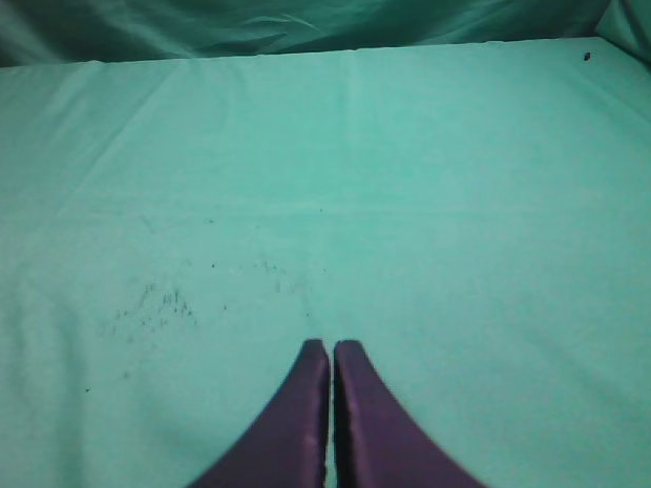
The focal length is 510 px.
Roughly how far is the surface at (237, 273) from the surface at (201, 174) in the actual scene?
~14.2cm
Between the surface at (444, 20) and the surface at (625, 320), what's closest to the camera?
the surface at (625, 320)
The surface at (201, 174) or the surface at (237, 273), farther from camera?
the surface at (201, 174)
Compute the norm of the vector from the surface at (159, 96) to the surface at (625, 320).
~52.2cm
Tell me which of the surface at (609, 336) and the surface at (159, 96) is more distant from the lens.
the surface at (159, 96)
